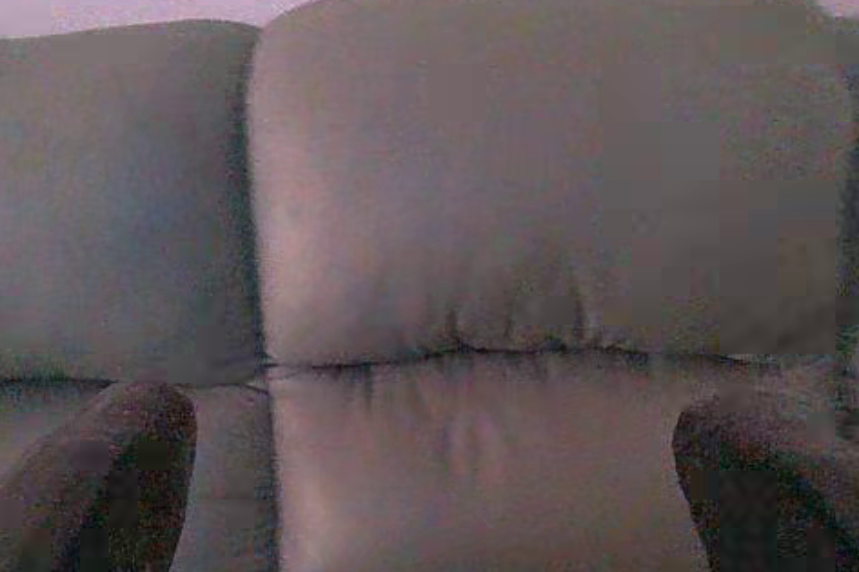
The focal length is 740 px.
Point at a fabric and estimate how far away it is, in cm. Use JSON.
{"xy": [473, 182], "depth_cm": 63.2}
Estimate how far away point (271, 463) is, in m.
0.733
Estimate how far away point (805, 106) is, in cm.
63.3
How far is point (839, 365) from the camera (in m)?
0.704
